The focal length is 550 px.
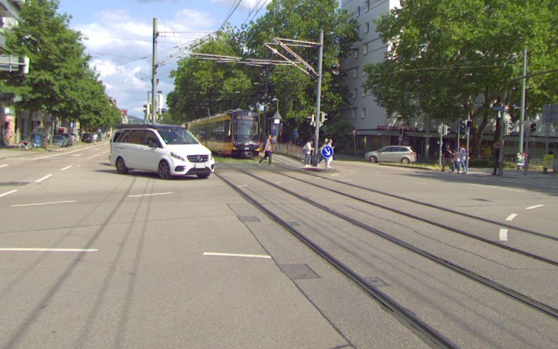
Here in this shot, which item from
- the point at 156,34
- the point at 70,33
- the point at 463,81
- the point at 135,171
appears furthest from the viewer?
the point at 463,81

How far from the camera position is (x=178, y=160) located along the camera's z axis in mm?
18838

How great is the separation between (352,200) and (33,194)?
26.6 feet

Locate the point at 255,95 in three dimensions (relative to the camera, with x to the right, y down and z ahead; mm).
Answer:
(-3427, -10920, 78291)

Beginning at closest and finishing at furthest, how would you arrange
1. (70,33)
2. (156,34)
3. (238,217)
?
1. (238,217)
2. (156,34)
3. (70,33)

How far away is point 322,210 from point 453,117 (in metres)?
49.0

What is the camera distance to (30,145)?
50154 millimetres

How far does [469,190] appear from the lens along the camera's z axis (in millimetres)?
18639

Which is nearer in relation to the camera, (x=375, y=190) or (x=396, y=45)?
(x=375, y=190)

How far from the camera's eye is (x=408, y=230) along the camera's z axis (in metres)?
9.43

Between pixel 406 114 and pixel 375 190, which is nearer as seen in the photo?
pixel 375 190

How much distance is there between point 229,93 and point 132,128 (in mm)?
55765

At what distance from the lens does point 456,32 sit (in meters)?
45.7

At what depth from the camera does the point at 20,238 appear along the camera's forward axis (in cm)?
754

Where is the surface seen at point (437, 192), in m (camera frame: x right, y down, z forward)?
(4.96, 0.52, 17.53)

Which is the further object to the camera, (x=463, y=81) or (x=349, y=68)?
(x=349, y=68)

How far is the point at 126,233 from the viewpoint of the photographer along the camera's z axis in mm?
8160

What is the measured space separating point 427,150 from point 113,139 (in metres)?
41.9

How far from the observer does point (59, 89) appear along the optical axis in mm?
44799

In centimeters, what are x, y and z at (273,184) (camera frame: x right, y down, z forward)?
(-20, 32, 1812)

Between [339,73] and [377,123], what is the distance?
1001 centimetres

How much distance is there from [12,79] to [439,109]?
40.1 metres

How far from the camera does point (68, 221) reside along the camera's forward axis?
9176mm
